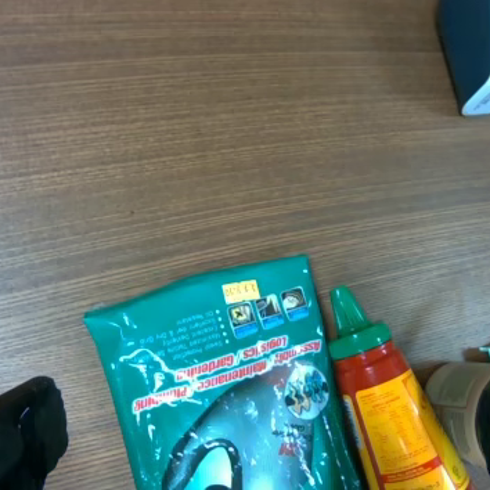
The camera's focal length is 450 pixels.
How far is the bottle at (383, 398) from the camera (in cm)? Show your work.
Real size ~ 4.7 cm
Edge pixels: (348, 417), (417, 380)
Size in pixels = sqrt((417 - 348)**2 + (417 - 380)**2) = 78 px
Distance from the camera = focal length * real size / size in pixels = 450 * 4.7 / 78 = 27.1 cm
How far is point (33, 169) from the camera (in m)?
0.272
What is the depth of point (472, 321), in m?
0.342
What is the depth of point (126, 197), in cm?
28.5
